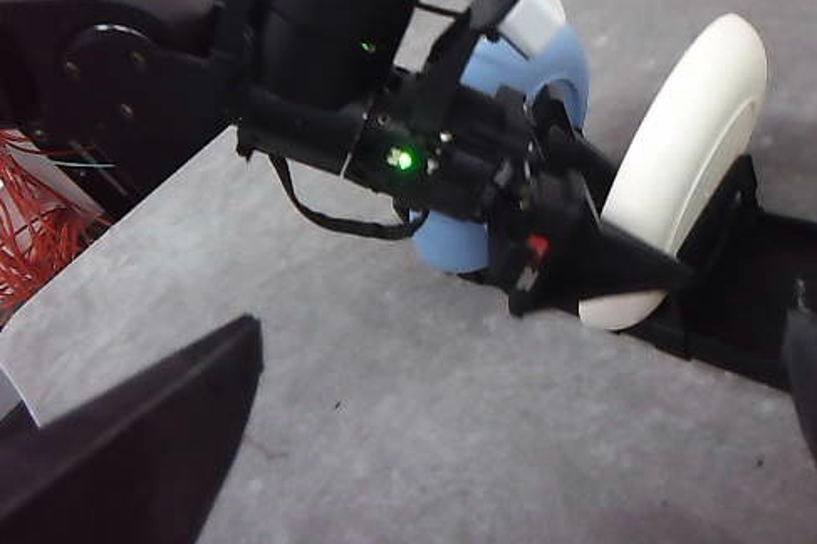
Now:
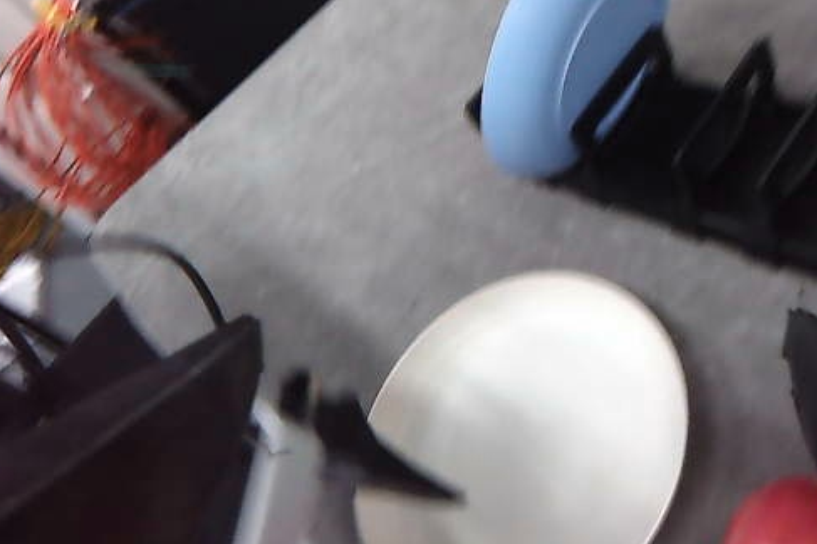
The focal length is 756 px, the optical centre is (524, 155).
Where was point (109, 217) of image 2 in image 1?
[16, 320]
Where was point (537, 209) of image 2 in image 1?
[464, 303]
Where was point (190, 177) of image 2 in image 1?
[107, 275]
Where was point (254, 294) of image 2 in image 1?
hidden
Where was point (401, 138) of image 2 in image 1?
[329, 234]
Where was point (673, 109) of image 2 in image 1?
hidden
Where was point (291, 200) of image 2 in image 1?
[213, 298]
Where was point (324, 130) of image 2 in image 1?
[251, 226]
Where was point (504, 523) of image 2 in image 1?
out of view
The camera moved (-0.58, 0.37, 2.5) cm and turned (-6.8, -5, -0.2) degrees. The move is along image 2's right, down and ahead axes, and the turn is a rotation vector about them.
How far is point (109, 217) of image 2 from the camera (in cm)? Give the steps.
Same point in image 1: (16, 320)
Lens distortion: small
Without the rotation = (16, 320) rotated by (6.8, 5, 0.2) degrees = (114, 220)
Parallax in x = 114 - 109 = 5 px, too small to triangulate
Depth: about 83.4 cm
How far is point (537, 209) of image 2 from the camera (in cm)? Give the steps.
Same point in image 1: (464, 303)
Lens distortion: small
Without the rotation = (464, 303) rotated by (6.8, 5, 0.2) degrees = (530, 211)
Parallax in x = 530 - 537 = -7 px, too small to triangulate
Depth: about 56.1 cm
